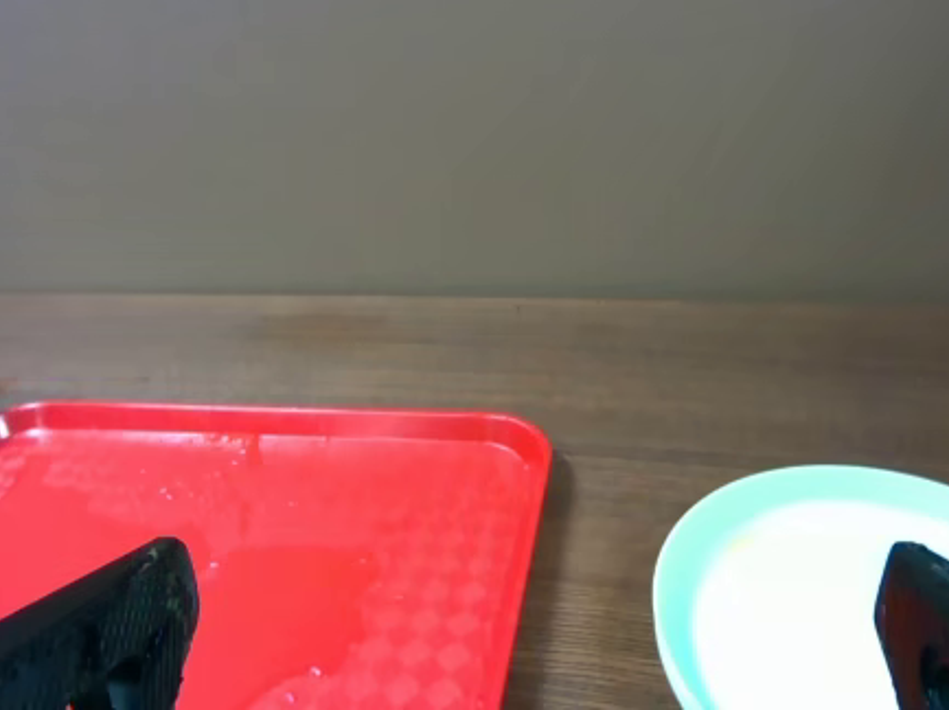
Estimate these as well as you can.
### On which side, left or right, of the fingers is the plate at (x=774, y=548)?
Right

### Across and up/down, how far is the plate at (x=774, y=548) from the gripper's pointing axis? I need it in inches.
Right 4.4 inches, down 6.7 inches

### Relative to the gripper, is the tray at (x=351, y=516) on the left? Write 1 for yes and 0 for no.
1

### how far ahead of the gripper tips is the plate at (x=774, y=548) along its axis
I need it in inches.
7.4 inches

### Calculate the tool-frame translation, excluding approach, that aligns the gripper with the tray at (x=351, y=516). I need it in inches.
Left 4.1 inches, down 7.5 inches

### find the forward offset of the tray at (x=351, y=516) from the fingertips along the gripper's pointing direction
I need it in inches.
9.2 inches

